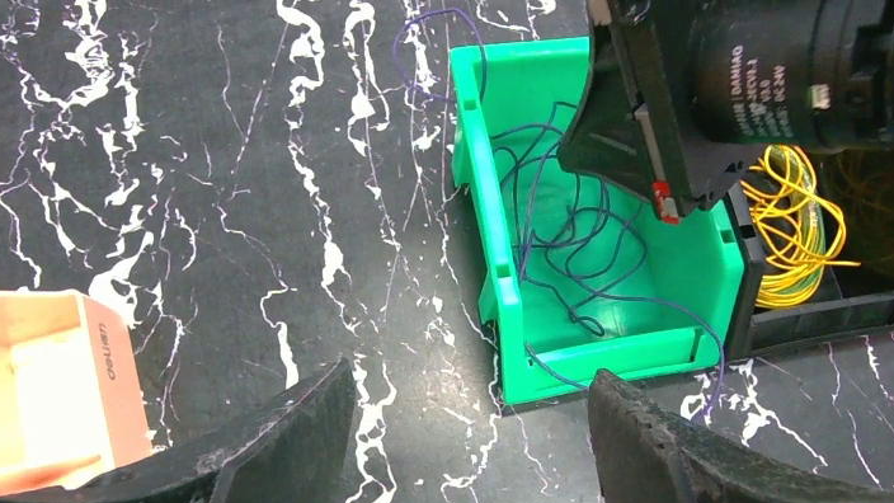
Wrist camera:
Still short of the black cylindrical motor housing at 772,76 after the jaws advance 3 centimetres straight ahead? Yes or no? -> Yes.
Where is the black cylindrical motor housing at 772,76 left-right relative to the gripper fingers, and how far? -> It's 8.8 centimetres right.
